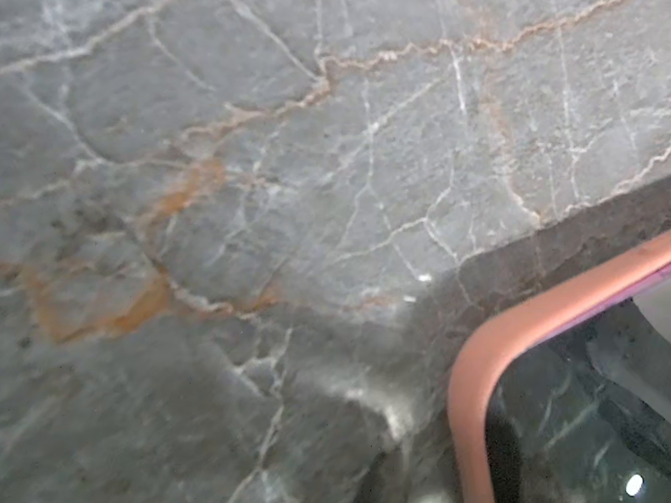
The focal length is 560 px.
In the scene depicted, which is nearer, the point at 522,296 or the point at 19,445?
the point at 19,445

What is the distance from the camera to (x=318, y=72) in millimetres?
91

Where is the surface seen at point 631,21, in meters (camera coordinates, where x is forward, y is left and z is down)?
(0.107, -0.064, -0.047)

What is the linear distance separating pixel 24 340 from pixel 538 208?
0.09 m

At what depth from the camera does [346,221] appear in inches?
3.79

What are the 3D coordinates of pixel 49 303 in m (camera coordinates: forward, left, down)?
(0.086, 0.036, 0.005)

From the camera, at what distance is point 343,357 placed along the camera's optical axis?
0.10 metres

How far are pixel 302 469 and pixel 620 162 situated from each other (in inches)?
3.31

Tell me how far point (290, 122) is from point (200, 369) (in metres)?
0.04

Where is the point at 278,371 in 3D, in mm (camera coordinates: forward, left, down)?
(97, 8, 17)

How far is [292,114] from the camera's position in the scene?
91 mm

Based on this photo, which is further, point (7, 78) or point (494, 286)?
point (494, 286)

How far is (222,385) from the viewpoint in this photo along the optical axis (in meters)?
0.10

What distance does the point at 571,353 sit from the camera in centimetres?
10.0

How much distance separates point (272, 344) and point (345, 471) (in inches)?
1.00

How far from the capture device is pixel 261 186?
9.1 centimetres

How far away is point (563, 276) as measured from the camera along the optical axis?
11.1cm

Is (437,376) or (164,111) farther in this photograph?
(437,376)

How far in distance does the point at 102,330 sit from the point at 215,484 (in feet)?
0.09

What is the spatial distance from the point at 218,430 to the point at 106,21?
0.192ft

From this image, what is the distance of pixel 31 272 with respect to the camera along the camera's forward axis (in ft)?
0.28
